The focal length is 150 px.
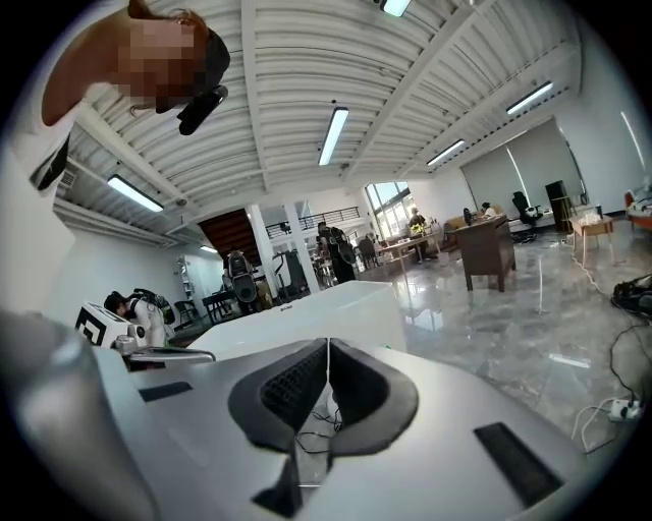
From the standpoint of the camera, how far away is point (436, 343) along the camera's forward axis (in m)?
0.965

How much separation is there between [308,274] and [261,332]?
2210 mm

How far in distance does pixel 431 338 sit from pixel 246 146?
3.317 m

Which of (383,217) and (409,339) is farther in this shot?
(383,217)

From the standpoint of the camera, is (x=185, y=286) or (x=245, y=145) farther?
(x=185, y=286)

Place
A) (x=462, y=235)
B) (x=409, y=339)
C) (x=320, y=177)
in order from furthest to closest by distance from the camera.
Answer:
(x=320, y=177)
(x=462, y=235)
(x=409, y=339)

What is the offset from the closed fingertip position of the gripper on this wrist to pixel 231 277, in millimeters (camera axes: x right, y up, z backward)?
(-1600, -172, -2203)

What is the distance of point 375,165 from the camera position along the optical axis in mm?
3546

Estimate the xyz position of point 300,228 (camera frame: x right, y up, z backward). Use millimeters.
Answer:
(-646, 806, -3416)

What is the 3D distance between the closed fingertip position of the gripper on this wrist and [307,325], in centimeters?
73.0

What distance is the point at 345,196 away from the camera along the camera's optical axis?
16.256 feet

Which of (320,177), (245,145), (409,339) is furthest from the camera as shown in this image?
(320,177)

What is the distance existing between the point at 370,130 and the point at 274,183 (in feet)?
7.513

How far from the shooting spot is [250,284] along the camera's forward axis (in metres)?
2.355

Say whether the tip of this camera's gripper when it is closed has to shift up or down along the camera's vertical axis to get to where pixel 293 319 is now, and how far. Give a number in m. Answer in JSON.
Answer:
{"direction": "down", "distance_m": 0.440}

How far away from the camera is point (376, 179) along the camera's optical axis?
393.0 cm

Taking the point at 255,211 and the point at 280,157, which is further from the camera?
the point at 255,211

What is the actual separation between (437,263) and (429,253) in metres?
0.893

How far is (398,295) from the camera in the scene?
232.4 centimetres

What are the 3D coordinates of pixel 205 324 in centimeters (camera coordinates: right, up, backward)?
(-295.3, -144.9, -297.1)

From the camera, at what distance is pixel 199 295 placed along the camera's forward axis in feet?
13.384

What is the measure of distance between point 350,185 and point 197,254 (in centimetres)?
548.8

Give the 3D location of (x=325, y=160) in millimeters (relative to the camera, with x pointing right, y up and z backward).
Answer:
(-52, 1827, -2409)

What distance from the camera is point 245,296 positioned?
231.5 centimetres

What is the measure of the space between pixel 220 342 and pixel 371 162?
4.389 meters

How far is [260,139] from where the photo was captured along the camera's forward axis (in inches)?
65.67

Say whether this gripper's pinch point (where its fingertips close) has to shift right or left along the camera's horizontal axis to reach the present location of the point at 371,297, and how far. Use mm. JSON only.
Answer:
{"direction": "right", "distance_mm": 266}
